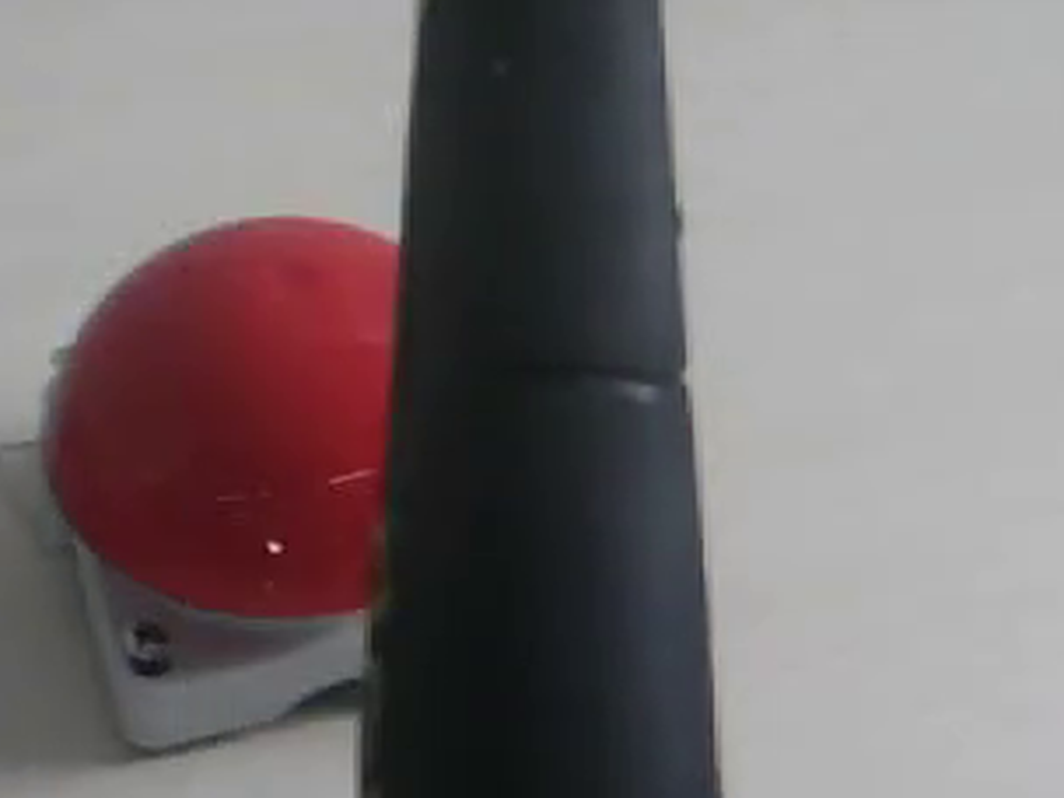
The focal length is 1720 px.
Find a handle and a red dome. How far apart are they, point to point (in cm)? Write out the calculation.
Handle: at (537, 425), depth ≈ 9.8 cm
Red dome: at (229, 425), depth ≈ 29.9 cm
Offset in the image plane ≈ 5.4 cm
Depth offset = 29.9 - 9.8 = 20.1 cm
Total distance = sqrt(offset in the image plane^2 + depth offset^2) = sqrt(5.4^2 + 20.1^2) = 20.8 cm
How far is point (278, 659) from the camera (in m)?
0.318
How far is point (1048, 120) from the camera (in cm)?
50.2
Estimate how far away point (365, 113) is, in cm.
46.0
